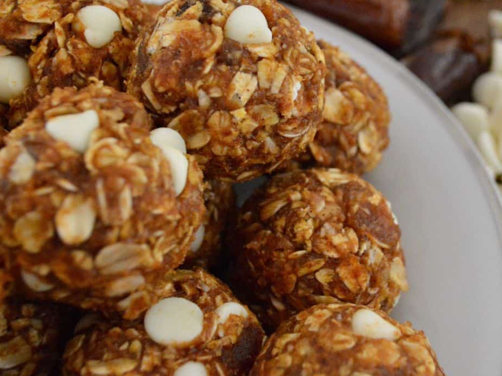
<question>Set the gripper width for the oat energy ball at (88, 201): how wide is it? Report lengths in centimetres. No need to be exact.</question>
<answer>Somewhere near 3 centimetres.</answer>
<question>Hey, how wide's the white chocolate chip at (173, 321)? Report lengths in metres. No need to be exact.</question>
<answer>That'd be about 0.01 metres.</answer>
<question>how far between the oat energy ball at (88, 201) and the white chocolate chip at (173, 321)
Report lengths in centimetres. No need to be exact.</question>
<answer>Roughly 3 centimetres.</answer>
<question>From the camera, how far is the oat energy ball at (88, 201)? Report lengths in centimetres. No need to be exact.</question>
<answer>17 centimetres.</answer>
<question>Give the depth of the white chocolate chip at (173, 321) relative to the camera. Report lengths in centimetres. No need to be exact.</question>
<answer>19 centimetres.</answer>
